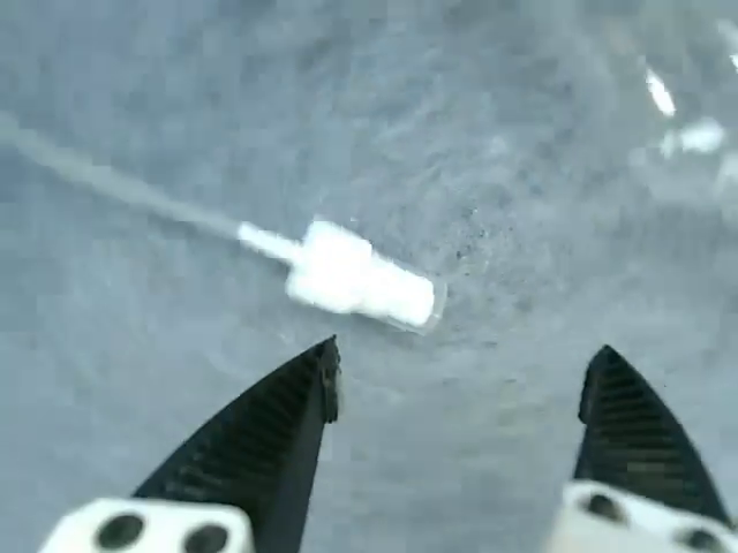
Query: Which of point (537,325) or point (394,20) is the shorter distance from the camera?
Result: Should be point (394,20).
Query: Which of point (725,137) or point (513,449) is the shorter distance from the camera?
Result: Should be point (725,137).
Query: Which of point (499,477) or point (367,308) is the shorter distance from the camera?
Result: Should be point (367,308).
